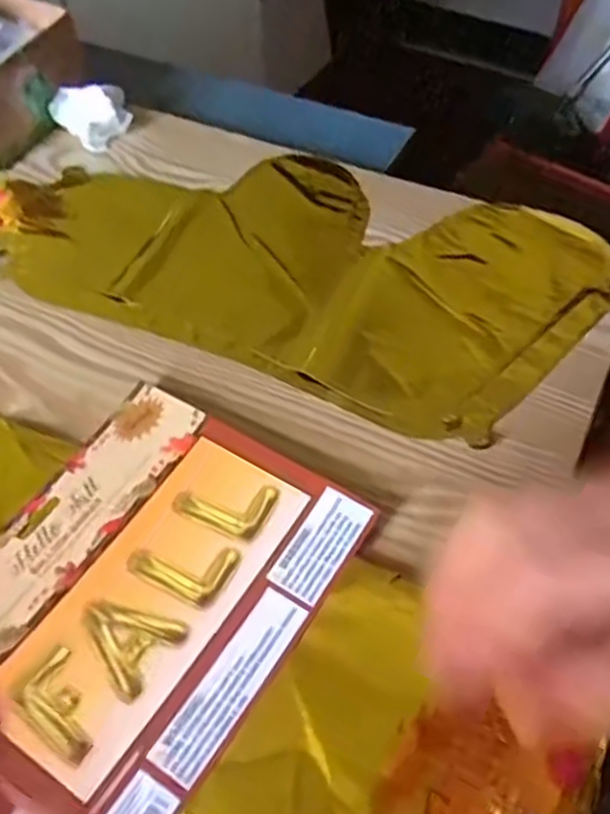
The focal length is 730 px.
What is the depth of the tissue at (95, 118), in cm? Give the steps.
Edge pixels: (50, 115), (132, 115)
Physical size ≈ 6.7 cm
Size in pixels = 132 - 50 = 82 px
Depth = focal length × physical size / size in pixels = 730 × 6.7 / 82 = 59.6 cm
